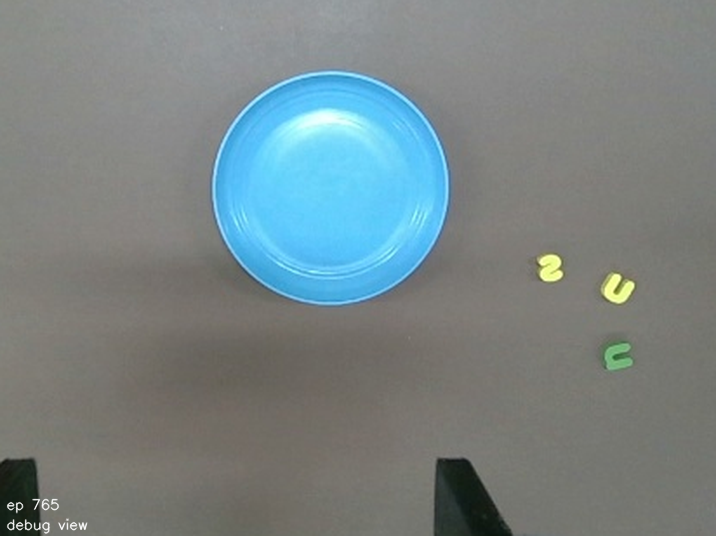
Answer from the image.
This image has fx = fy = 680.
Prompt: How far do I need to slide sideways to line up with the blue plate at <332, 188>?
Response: 5.4 centimeters right

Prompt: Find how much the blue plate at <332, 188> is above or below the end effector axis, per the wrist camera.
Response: 5.2 centimeters up

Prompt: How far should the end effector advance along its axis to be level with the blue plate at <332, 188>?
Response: 42.4 centimeters

